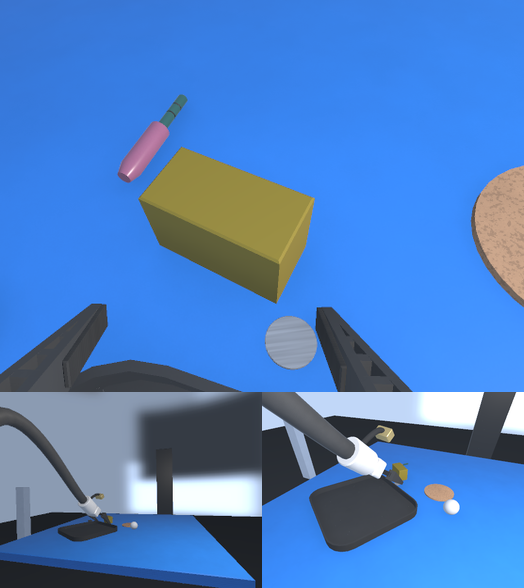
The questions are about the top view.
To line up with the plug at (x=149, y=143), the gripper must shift left.
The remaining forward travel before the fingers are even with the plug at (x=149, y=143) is 7.1 cm.
